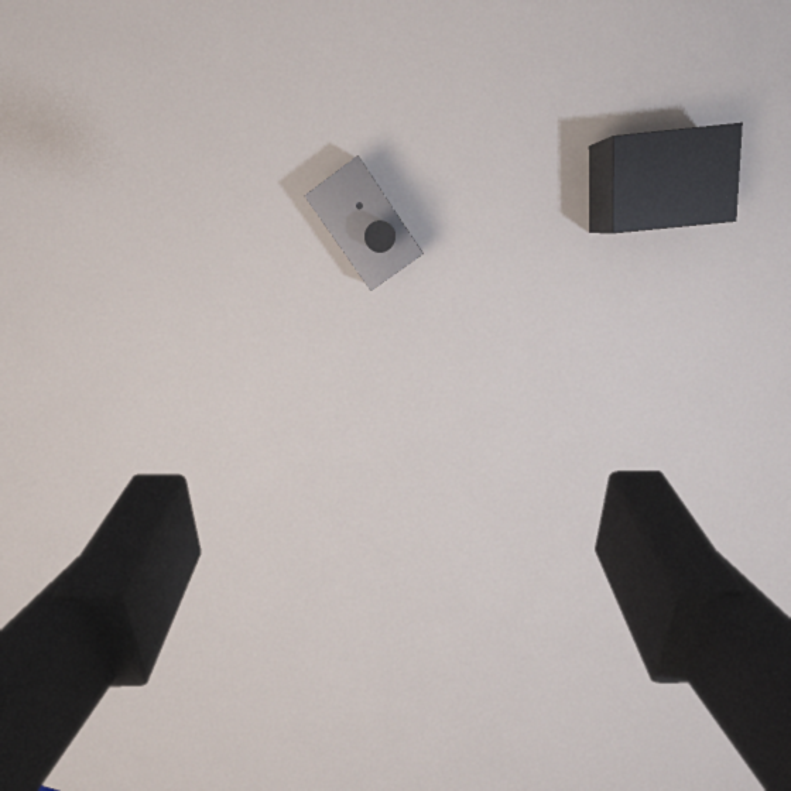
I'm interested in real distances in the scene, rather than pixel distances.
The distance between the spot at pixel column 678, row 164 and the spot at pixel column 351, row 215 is 21.8 centimetres.
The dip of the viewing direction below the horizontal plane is 74°.
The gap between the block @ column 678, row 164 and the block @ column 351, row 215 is 12.6 centimetres.
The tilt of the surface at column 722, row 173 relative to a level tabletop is 0°.
